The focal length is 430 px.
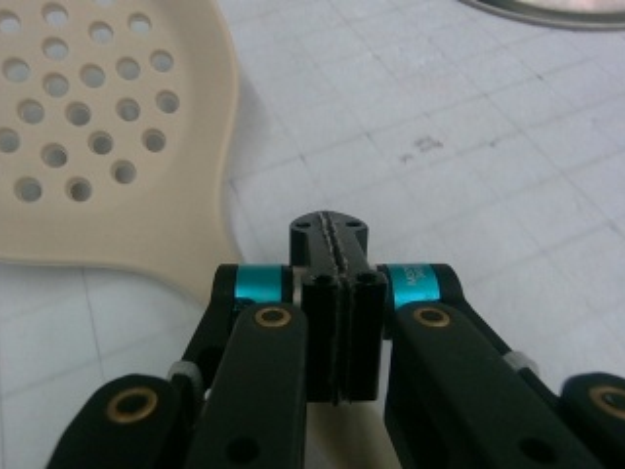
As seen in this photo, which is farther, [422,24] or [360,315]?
[422,24]

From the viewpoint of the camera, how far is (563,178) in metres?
0.135

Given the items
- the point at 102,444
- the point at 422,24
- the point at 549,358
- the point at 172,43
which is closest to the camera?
the point at 102,444

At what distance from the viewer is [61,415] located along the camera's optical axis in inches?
3.68

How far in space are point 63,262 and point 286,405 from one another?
3.39 inches

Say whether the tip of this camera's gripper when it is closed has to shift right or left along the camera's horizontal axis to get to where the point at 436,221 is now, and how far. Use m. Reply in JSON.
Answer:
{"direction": "right", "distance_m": 0.035}

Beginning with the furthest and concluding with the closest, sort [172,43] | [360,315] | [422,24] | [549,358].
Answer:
1. [422,24]
2. [172,43]
3. [549,358]
4. [360,315]

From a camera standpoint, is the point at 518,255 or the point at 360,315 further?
the point at 518,255

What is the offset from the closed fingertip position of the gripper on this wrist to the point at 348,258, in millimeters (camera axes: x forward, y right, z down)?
(-36, 6, -2)

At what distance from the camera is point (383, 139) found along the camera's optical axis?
0.141 metres

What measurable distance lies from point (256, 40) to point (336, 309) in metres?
0.134

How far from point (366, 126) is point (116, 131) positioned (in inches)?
3.13

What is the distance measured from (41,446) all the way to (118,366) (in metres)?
0.022

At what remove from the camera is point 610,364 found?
0.347 ft

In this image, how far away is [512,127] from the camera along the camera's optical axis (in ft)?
0.478

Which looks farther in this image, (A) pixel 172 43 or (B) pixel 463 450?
(A) pixel 172 43

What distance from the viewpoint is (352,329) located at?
72 millimetres

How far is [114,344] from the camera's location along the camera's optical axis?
0.335 feet

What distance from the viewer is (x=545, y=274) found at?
4.63 inches

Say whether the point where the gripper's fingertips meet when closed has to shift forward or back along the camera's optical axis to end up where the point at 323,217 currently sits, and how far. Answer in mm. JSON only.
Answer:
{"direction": "back", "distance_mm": 20}

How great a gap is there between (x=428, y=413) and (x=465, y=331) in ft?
0.043

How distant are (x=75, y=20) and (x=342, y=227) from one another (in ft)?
0.332

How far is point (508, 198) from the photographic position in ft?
0.427

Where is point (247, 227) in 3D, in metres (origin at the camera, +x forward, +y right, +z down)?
(0.122, -0.019, -0.002)

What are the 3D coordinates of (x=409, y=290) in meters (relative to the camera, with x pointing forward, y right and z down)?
(0.074, 0.016, 0.010)

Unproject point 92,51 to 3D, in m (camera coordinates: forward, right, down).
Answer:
(0.120, -0.065, -0.054)

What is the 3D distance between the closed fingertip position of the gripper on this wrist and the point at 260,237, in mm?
18
